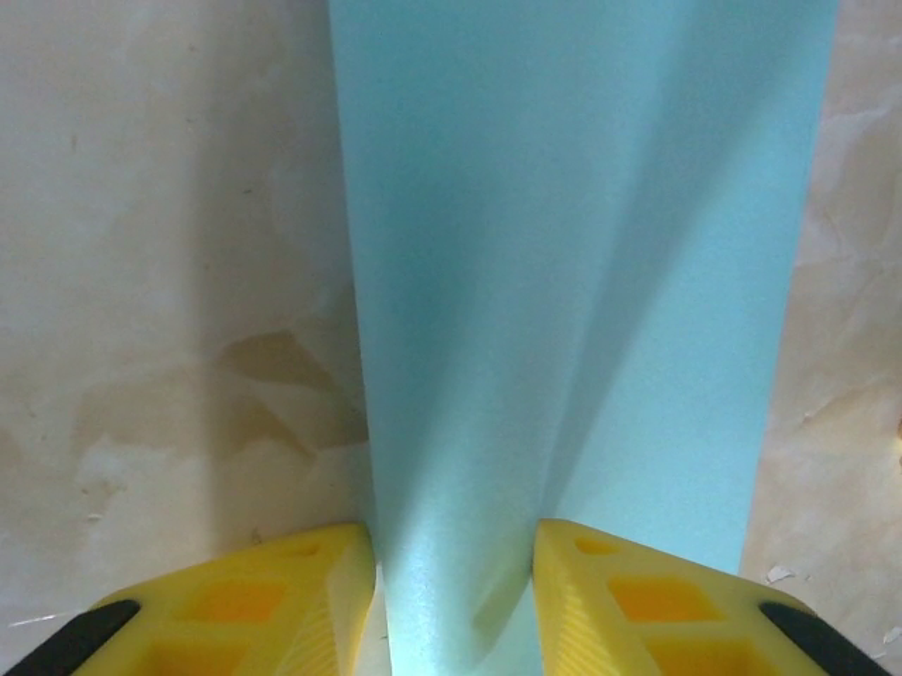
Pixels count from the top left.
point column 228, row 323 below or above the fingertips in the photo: Above.
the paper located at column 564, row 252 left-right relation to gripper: Right.
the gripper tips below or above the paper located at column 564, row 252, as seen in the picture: Below.
